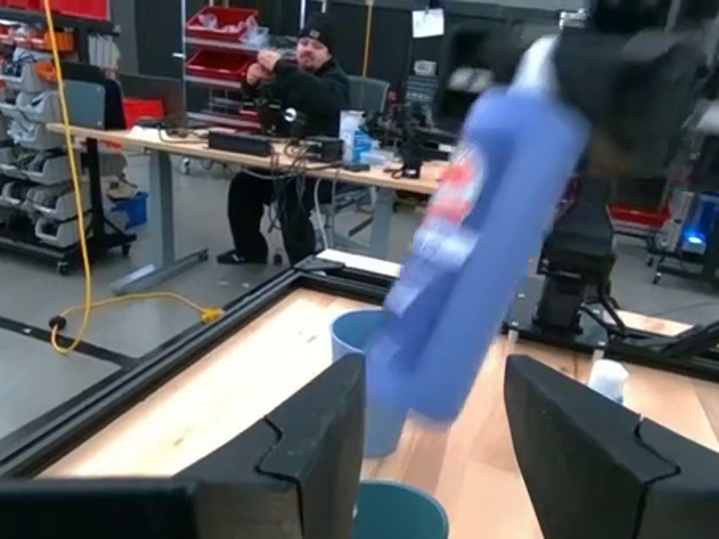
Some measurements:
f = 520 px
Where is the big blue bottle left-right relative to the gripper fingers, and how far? right by 1.0 inches
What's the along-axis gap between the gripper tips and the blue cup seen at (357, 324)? 12.1 inches
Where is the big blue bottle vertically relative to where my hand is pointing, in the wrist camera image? up by 0.6 inches
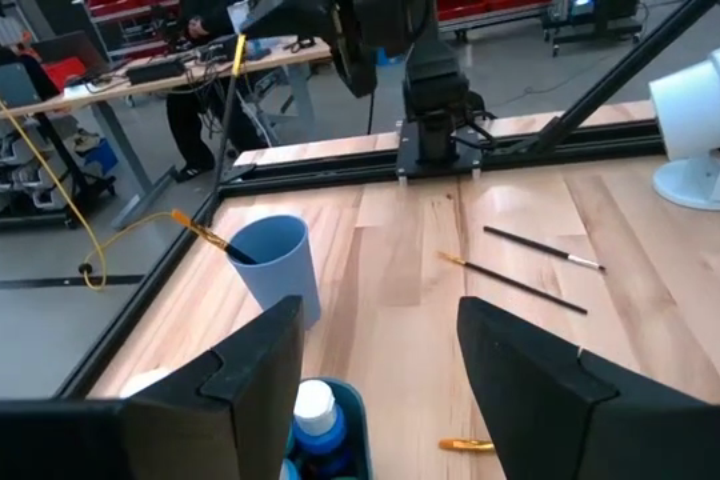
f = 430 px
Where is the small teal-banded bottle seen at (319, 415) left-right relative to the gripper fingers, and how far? left by 1.0 inches
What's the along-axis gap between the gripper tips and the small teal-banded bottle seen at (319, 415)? 4.4 inches
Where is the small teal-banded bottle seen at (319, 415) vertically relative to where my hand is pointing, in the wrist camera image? down by 5.2 inches
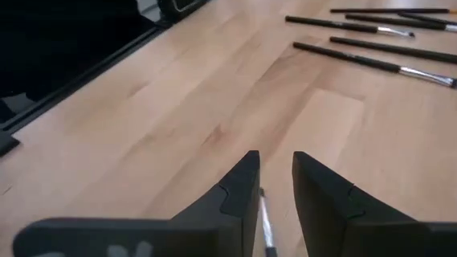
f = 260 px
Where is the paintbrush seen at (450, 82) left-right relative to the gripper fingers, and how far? right by 6.2 inches
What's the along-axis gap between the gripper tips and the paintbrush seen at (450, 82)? 5.0 inches
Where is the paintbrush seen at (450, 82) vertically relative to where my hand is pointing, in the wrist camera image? up by 0.8 inches
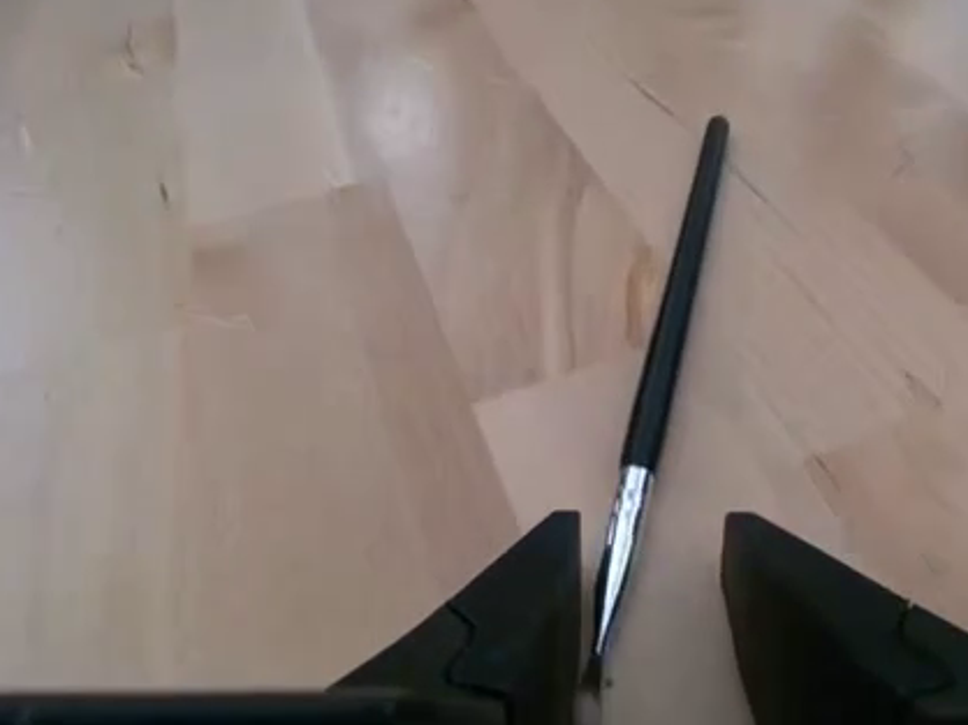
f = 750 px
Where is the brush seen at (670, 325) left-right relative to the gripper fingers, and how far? right by 0.2 inches
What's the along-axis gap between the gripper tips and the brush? 1.6 inches
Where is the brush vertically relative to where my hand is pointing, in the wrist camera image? up by 1.0 inches
